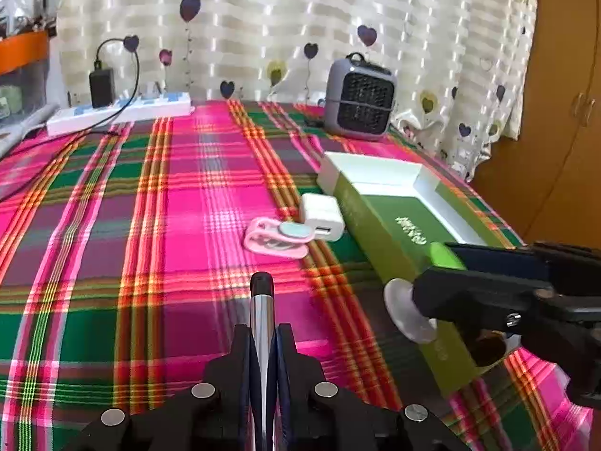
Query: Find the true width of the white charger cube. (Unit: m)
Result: 0.036 m
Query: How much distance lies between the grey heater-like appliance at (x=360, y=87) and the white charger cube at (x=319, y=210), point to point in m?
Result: 0.282 m
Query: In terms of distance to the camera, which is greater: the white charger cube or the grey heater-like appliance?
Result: the grey heater-like appliance
